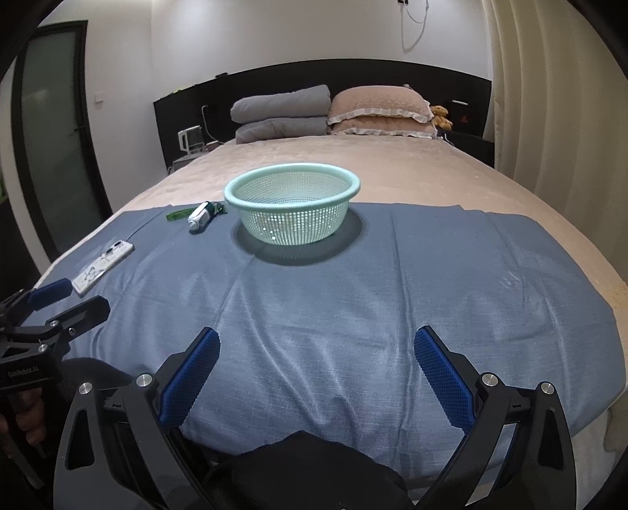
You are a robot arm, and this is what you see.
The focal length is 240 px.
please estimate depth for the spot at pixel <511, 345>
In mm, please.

174

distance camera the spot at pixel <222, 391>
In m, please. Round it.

0.18

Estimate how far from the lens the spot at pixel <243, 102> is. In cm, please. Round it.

128

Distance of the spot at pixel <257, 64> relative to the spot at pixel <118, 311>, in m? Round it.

1.99

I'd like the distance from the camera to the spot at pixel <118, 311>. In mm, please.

256

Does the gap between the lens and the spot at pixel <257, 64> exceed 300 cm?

no

